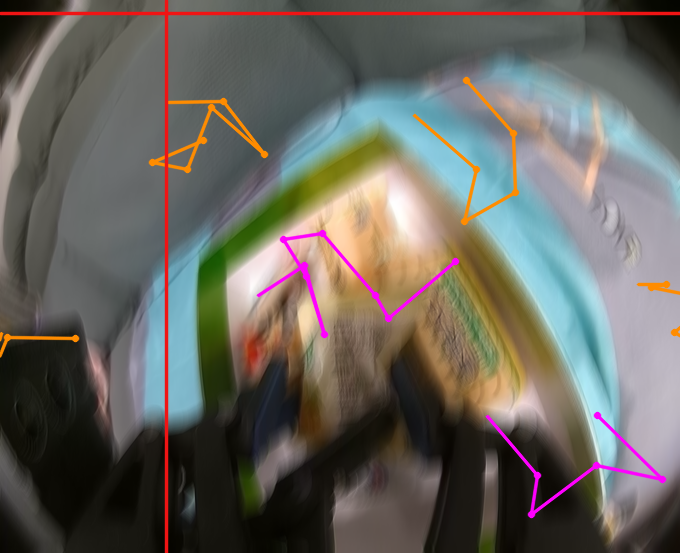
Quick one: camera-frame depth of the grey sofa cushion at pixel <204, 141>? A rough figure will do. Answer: 300 mm
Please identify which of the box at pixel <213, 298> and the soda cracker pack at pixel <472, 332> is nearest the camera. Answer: the soda cracker pack
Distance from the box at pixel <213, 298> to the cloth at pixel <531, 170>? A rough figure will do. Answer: 303 mm
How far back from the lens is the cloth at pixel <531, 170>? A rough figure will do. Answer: 162 mm
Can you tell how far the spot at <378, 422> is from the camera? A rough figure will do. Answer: 90 mm
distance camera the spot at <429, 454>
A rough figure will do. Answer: 63 mm
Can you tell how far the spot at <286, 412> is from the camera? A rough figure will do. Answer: 113 mm
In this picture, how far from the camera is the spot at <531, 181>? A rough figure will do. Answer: 163 mm
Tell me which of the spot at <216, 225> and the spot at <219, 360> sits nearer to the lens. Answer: the spot at <219, 360>
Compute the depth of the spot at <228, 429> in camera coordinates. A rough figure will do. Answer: 68 mm
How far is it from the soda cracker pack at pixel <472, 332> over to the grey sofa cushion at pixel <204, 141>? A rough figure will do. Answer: 398 mm
